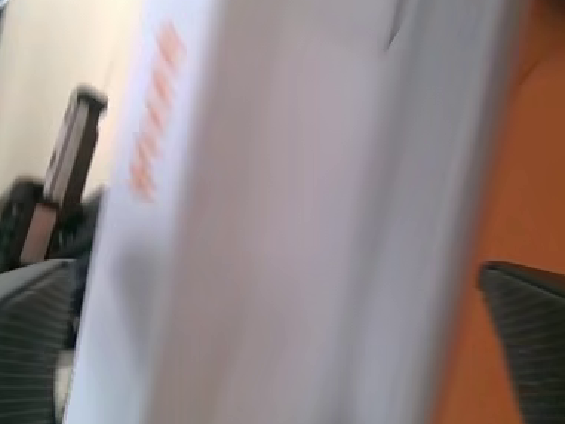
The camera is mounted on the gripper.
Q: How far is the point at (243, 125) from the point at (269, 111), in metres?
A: 0.008 metres.
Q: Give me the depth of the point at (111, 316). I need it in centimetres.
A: 10.0 centimetres.
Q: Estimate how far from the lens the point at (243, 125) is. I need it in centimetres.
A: 10.6 centimetres.
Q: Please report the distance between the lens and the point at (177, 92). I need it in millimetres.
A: 97 millimetres.
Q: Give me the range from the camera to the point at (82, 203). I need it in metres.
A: 0.197 metres.
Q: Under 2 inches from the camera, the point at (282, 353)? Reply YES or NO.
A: NO.
